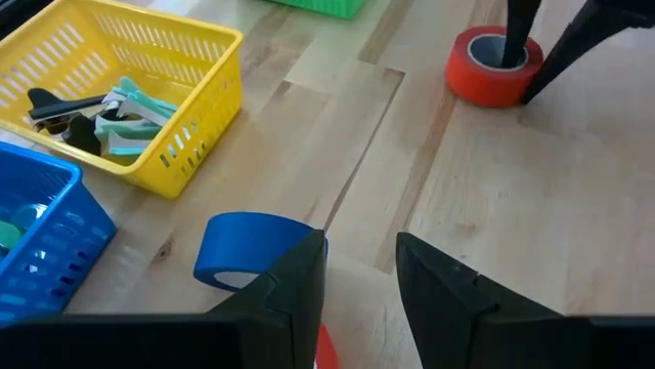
Suppose a sound pulse were emitted from the camera. Which would it hit later, the red tape roll at column 487, row 85 or the blue tape roll at column 249, row 239?
A) the blue tape roll B) the red tape roll
Answer: B
Does the blue tape roll at column 249, row 239 sit sideways between the red tape roll at column 487, row 85 and the image's right edge?
A) yes B) no
Answer: B
To shift a digital zoom from framing the red tape roll at column 487, row 85 to framing the blue tape roll at column 249, row 239, which horizontal direction must the view pan in the image, left or right?
A) left B) right
Answer: A
